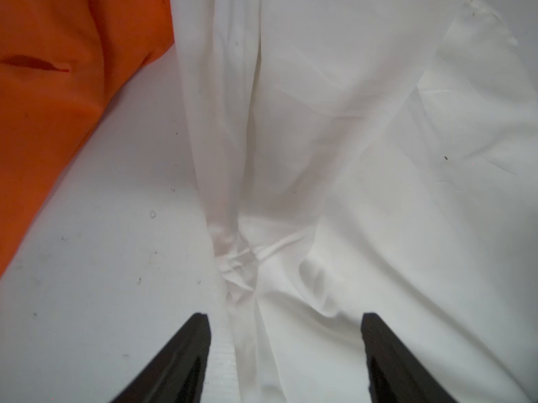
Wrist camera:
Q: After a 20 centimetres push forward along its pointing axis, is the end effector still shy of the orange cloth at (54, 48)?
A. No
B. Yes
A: A. No
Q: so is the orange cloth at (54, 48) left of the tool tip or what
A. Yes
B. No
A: A. Yes
